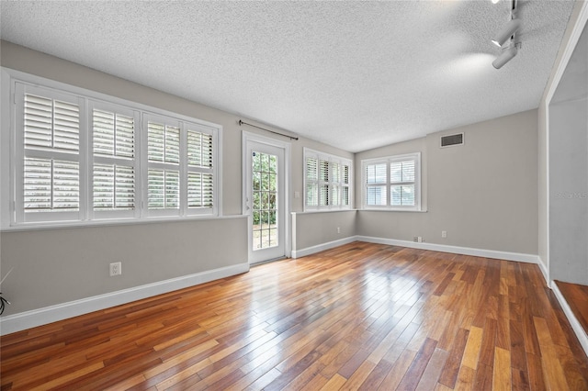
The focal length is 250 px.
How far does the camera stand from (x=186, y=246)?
3.09 meters

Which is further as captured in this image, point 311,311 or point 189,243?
point 189,243

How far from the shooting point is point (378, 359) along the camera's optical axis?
1692 mm

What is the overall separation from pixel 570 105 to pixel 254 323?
429 centimetres

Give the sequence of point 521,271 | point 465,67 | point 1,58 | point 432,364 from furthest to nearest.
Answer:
1. point 521,271
2. point 465,67
3. point 1,58
4. point 432,364

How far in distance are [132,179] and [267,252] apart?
237 centimetres

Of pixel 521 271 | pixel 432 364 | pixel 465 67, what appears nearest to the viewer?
pixel 432 364

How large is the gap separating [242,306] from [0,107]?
2.67 metres

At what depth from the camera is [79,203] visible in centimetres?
237

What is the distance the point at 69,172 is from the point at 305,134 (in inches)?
140

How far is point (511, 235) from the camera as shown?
4.36 meters

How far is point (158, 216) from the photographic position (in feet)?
9.52

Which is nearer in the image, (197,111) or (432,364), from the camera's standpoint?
(432,364)

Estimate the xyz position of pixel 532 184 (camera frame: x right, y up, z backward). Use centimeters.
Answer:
(405, 19, -418)

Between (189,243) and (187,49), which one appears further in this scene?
(189,243)

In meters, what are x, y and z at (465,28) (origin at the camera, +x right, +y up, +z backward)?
(1.53, 1.49, -2.19)

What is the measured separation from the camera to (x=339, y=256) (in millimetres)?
4684

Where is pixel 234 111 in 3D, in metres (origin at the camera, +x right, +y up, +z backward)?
(-0.87, 1.23, -3.59)

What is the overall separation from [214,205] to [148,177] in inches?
35.5

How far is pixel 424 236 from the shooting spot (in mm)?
5316

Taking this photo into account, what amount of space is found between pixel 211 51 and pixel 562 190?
13.9 ft

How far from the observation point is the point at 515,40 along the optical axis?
2395 millimetres

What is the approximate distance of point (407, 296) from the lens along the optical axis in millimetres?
2773
